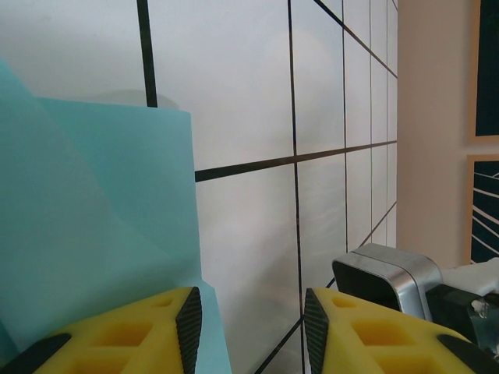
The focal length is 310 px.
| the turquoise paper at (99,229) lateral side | left |
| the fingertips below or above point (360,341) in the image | above |
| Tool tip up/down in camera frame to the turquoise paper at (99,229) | up |
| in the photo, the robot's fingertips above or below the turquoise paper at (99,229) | below |
